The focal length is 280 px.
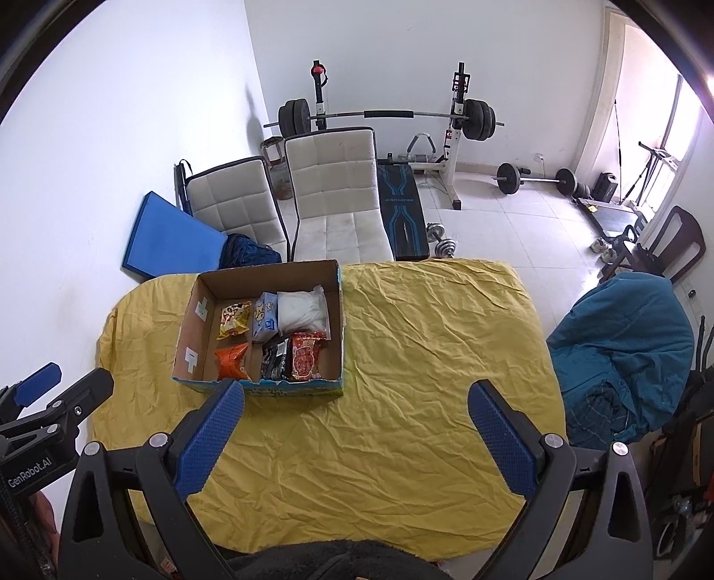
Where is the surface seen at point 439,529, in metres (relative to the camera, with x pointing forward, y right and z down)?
(0.353, 0.154, 0.411)

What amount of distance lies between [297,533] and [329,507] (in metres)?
0.085

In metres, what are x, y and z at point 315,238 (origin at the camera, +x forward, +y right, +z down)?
(1.201, -0.174, -0.288)

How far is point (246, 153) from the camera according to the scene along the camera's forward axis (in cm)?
152.9

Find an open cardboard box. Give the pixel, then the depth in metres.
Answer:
(190,330), 0.516 metres

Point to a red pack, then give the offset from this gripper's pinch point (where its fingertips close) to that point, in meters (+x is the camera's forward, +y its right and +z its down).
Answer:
[306,357], offset (0.390, -0.094, 0.068)

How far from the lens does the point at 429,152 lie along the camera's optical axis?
2005 mm

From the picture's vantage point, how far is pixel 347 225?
1238 mm

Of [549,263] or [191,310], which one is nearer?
[191,310]

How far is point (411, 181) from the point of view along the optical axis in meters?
1.791

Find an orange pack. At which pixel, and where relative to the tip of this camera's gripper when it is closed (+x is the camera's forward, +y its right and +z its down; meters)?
[232,359], offset (0.374, -0.243, 0.076)

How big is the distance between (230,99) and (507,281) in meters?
1.735

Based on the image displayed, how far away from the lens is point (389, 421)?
47.8cm

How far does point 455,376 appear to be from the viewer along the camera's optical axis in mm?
510

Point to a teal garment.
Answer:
(620, 338)

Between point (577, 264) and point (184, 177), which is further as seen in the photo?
point (577, 264)

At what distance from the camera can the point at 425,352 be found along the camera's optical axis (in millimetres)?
552

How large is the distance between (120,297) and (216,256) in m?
0.456

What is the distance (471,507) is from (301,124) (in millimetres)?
1994

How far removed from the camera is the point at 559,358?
29.25 inches

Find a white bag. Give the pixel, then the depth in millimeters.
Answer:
(301,309), 549 millimeters

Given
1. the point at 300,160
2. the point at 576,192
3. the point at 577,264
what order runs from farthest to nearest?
1. the point at 576,192
2. the point at 577,264
3. the point at 300,160

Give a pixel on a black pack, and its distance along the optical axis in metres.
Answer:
(274, 359), 0.526 metres
